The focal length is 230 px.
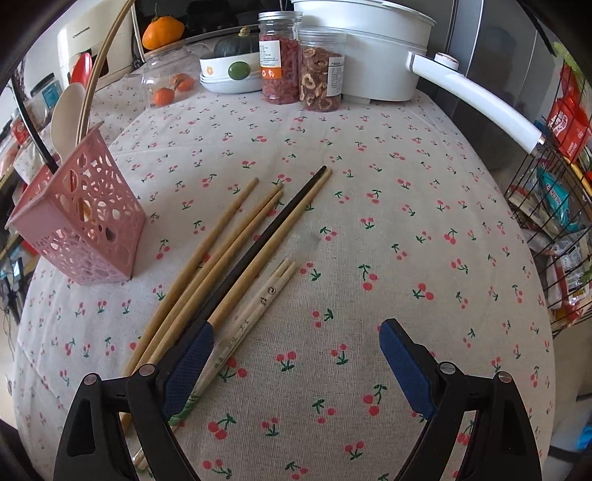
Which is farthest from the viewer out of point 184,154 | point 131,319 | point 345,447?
point 184,154

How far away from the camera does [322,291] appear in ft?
0.453

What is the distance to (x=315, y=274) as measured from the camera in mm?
144

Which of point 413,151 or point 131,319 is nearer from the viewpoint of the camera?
point 131,319

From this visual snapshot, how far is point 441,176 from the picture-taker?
7.82 inches

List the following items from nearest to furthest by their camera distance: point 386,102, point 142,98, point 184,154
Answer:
point 184,154
point 386,102
point 142,98

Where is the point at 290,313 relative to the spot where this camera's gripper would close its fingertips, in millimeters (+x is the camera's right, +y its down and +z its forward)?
(-5, -6, 2)

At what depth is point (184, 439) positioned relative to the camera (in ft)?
0.292

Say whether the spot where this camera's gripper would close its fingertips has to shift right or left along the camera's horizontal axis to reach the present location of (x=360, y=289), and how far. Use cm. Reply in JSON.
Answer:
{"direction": "right", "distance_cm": 3.8}

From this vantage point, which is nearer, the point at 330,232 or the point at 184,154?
the point at 330,232

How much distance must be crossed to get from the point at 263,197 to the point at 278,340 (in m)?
0.112

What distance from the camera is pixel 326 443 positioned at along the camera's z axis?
0.092 m

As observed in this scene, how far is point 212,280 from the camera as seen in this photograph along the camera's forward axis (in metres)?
0.134

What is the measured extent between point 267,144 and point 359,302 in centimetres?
18.2

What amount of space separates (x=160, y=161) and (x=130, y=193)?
91 mm

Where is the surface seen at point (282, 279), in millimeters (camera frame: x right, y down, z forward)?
(-9, 12, 139)

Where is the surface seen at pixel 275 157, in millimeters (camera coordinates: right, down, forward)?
(-22, -100, 204)

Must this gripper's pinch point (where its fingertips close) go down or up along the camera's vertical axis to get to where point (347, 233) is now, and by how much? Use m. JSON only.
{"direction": "up", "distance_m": 0.056}

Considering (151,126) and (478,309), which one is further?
(151,126)

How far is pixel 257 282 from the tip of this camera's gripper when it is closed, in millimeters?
37

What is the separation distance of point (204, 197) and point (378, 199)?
0.482ft

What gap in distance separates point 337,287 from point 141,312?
0.134 meters

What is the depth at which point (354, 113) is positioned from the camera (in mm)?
258

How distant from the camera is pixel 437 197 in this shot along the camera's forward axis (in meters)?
0.182

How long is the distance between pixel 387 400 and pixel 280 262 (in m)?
0.108

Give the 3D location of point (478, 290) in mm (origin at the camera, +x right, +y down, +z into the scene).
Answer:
(139, 23, 134)

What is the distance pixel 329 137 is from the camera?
22.2 centimetres
